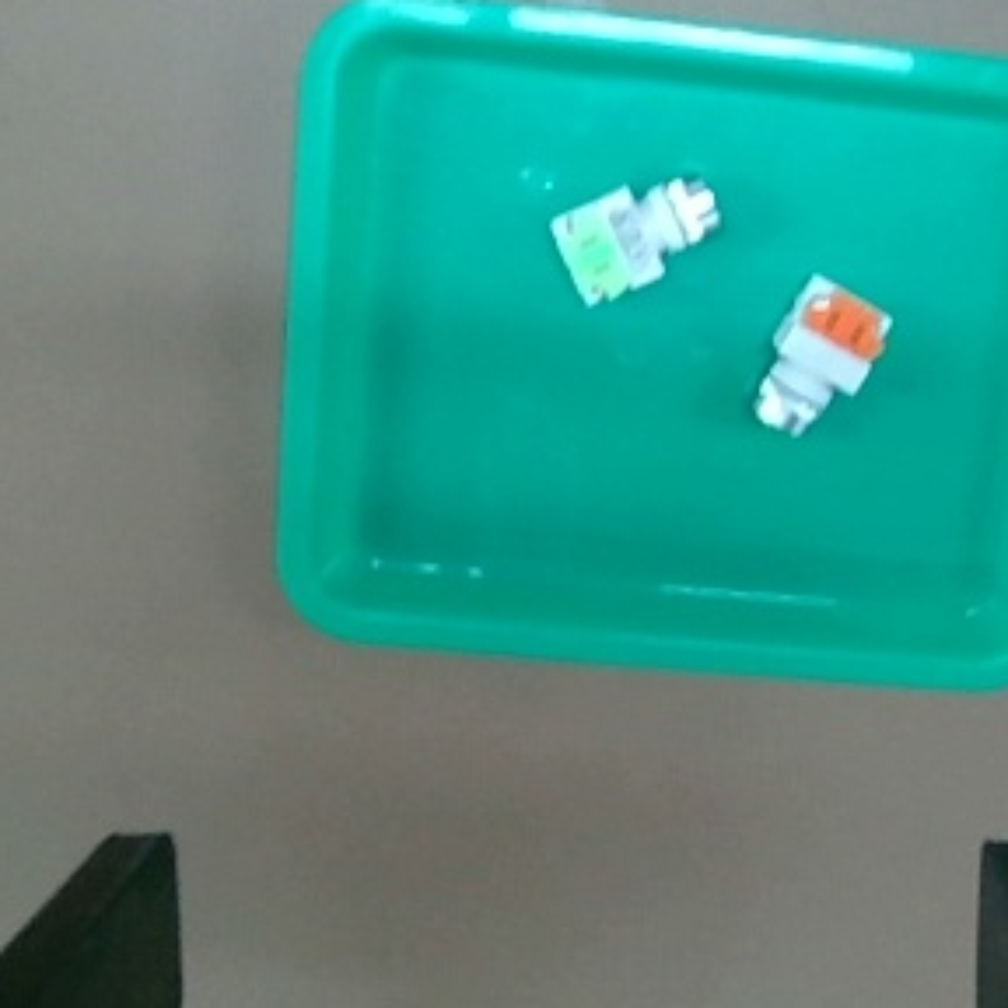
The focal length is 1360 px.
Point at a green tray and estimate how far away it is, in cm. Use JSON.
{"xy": [414, 551], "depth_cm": 58.3}
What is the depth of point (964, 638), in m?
0.585
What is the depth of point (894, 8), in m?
0.549
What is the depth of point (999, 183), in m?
0.565
